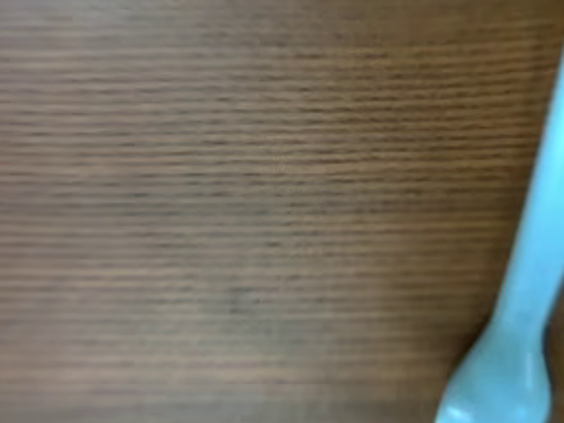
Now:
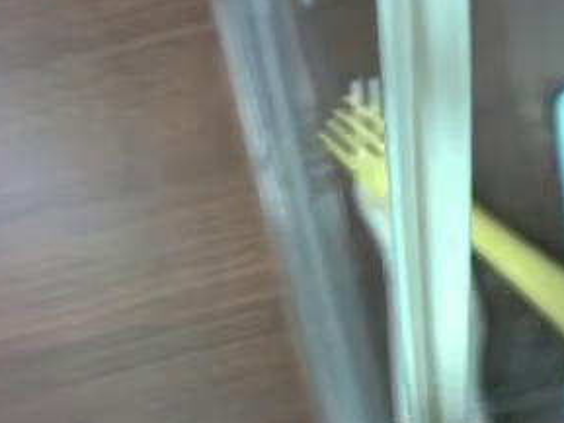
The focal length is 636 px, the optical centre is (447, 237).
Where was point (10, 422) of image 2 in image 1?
out of view
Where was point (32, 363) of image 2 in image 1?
[324, 411]
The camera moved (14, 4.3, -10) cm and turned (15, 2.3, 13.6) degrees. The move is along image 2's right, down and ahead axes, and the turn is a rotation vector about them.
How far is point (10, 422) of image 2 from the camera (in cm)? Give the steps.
Match in image 1: out of view, so can't triangulate
Depth ≈ 24.6 cm
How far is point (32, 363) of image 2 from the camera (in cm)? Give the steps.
Match in image 1: (324, 411)
Lens distortion: small
Without the rotation = (324, 411) rotated by (-15, -2.3, -13.6) degrees = (352, 642)
Parallax in x = 352 - 32 = 320 px
Pixels from centre = 352 - 447 = -95 px
Depth = (focal length * move right - pixels from centre * move ahead) / parallax = (636 * 14 - (-95) * (-10)) / 320 = (8904 - 950) / 320 = 7954 / 320 = 24.9 cm
